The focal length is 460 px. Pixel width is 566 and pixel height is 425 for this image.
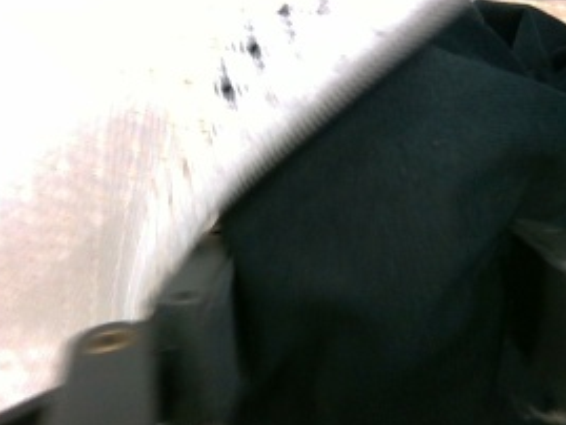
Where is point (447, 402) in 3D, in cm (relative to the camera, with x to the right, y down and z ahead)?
(3.2, 3.7, 8.5)

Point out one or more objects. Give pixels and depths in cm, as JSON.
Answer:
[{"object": "cloth", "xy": [396, 272], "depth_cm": 8.7}]

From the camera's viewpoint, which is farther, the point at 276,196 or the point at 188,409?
the point at 276,196

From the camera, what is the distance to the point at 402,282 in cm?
8.6

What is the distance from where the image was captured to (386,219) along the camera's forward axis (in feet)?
0.300

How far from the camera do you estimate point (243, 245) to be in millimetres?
97

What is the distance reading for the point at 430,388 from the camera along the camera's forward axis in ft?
0.281

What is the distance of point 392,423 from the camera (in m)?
0.086

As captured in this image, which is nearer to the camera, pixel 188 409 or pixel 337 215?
pixel 188 409

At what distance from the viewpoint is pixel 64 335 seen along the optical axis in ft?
0.510

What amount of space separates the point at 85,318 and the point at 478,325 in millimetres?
124

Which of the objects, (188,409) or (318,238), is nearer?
(188,409)

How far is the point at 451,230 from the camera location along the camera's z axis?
0.294 ft

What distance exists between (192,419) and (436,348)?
4.6 centimetres

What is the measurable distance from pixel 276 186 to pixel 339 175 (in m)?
0.014

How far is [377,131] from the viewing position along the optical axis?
0.097m

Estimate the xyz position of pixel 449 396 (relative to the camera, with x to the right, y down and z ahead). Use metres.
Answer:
(0.033, 0.036, 0.085)
